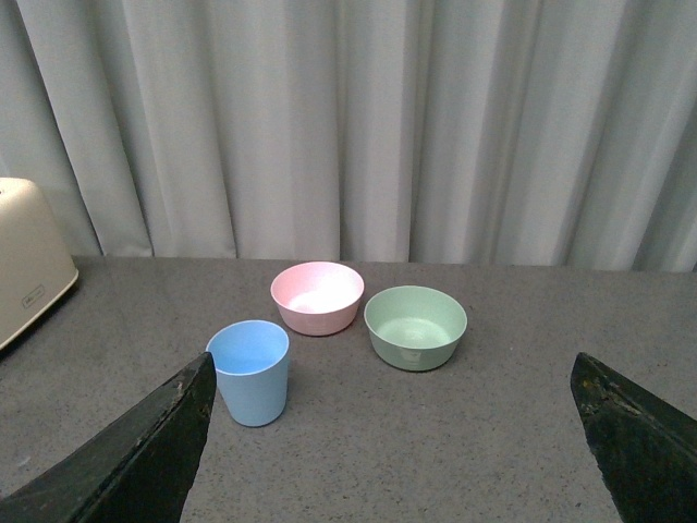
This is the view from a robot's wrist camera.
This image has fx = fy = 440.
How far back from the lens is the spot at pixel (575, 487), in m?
0.370 metres
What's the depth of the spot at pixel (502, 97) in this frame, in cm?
59.5 centimetres
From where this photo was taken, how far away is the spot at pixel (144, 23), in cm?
51.2 centimetres
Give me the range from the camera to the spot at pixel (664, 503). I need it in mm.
74 millimetres
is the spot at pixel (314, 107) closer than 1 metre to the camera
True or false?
True
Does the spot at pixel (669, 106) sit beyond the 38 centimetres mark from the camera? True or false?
True
